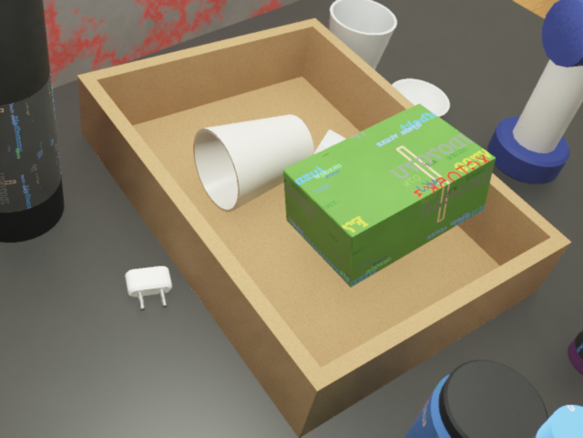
In this picture, how far from the camera is the box seen at x=386, y=192?
0.578 m
Let me know the depth of point x=310, y=419.
0.521 m
Work out whether the cup seen at x=250, y=158 or point x=179, y=83 is the more distant one.
point x=179, y=83
